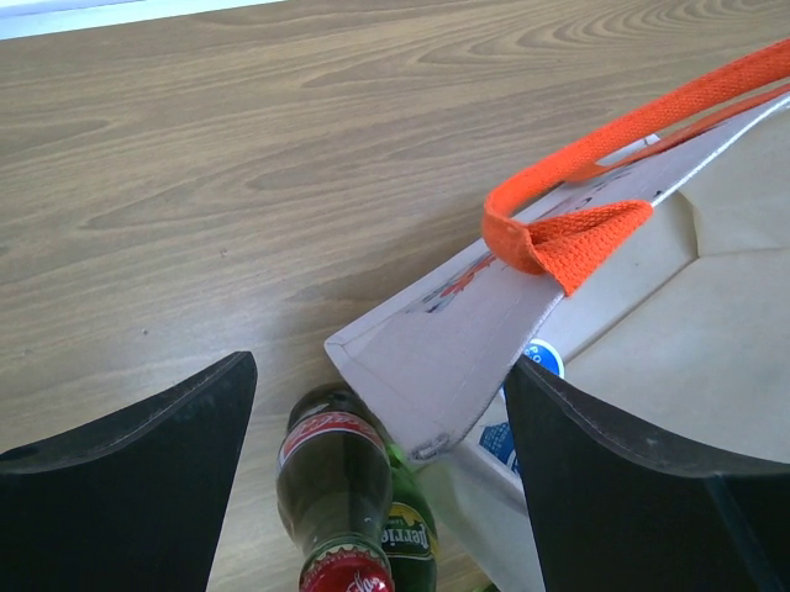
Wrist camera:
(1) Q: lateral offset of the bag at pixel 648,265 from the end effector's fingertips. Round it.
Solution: From here, 0.23 m right.
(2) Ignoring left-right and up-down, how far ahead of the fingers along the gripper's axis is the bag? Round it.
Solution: 0.22 m in the pointing direction.
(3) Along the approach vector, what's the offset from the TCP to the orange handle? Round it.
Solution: That'd be 0.02 m.
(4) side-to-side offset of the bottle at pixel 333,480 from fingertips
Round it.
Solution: Roughly 0.02 m left.
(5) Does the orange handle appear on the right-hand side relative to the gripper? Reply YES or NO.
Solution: YES
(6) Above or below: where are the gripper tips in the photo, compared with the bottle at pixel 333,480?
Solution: In the photo, the gripper tips are above the bottle at pixel 333,480.
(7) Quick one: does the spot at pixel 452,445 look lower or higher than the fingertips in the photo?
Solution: In the photo, the spot at pixel 452,445 appears lower than the fingertips.
